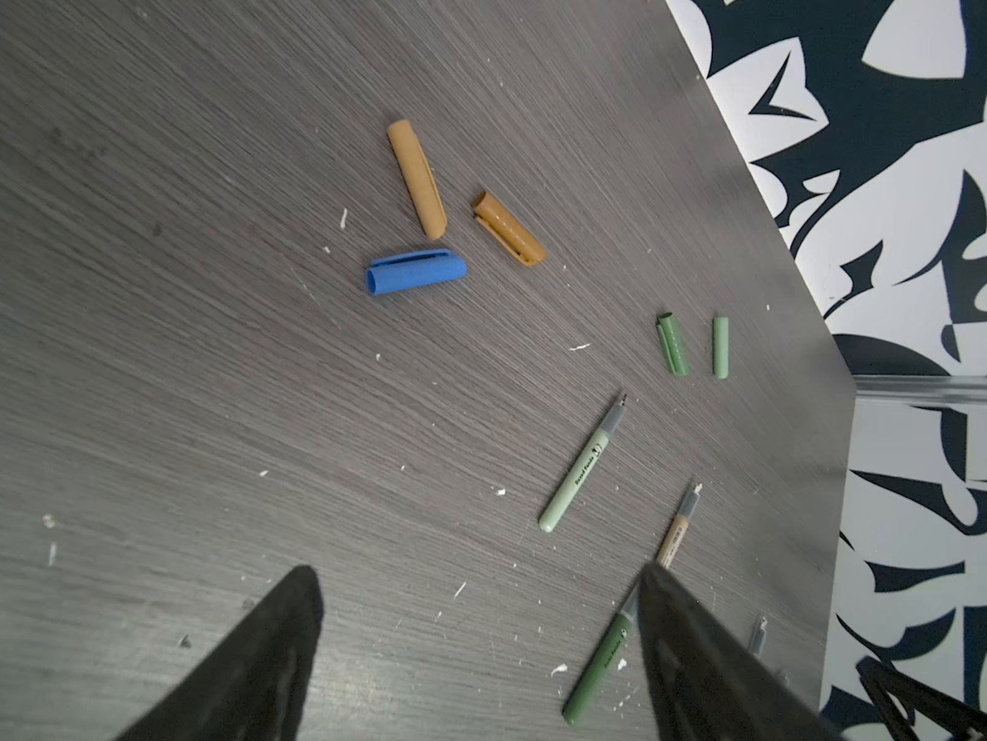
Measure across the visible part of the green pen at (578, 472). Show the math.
True size ≈ 11.8 cm
Endpoints: (542, 530), (625, 399)
Apparent size = √((625 - 542)² + (530 - 399)²) = 155 px
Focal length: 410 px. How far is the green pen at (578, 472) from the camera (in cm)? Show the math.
Distance = focal length × true size / apparent size = 410 × 11.8 / 155 = 31.2 cm
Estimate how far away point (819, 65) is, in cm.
42.1
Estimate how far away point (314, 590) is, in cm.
9.5
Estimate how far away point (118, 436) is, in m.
0.159
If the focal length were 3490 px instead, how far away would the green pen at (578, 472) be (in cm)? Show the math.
Distance = focal length × true size / apparent size = 3490 × 11.8 / 155 = 265.7 cm
